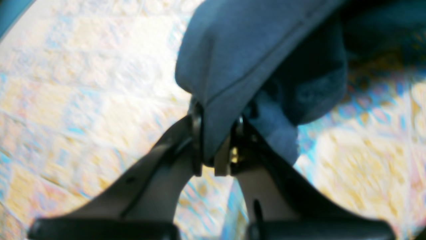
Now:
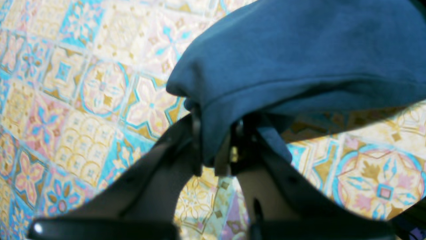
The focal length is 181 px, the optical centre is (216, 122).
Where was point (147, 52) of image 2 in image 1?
[141, 137]
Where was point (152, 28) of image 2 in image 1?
[145, 116]
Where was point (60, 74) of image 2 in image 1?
[63, 159]
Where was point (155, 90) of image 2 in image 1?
hidden
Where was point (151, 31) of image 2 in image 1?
[144, 119]
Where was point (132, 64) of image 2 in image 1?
[128, 149]
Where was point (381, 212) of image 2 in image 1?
out of view
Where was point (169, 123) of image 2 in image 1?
hidden
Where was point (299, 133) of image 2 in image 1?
hidden
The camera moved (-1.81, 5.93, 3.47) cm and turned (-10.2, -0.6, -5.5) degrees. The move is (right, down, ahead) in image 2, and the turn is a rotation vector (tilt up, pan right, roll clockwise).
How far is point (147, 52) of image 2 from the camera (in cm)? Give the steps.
Match in image 1: (141, 137)
Lens distortion: small
Corrected for the turn = (141, 137) rotated by (10.2, 0.6, 5.5) degrees = (143, 98)
Disparity in y = 98 - 52 = 46 px
Pixels from centre = 98 - 122 = -24 px
Depth = (focal length × move down - pixels from centre × move ahead) / disparity = (181 × 5.93 - (-24) × 3.47) / 46 = (1073.33 - (-83.28)) / 46 = 1156.61 / 46 = 25.1 cm
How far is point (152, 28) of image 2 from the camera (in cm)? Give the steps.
Match in image 1: (145, 116)
Lens distortion: small
Corrected for the turn = (145, 116) rotated by (10.2, 0.6, 5.5) degrees = (148, 76)
Disparity in y = 76 - 28 = 48 px
Pixels from centre = 76 - 122 = -46 px
Depth = (focal length × move down - pixels from centre × move ahead) / disparity = (181 × 5.93 - (-46) × 3.47) / 48 = (1073.33 - (-159.62)) / 48 = 1232.95 / 48 = 25.7 cm
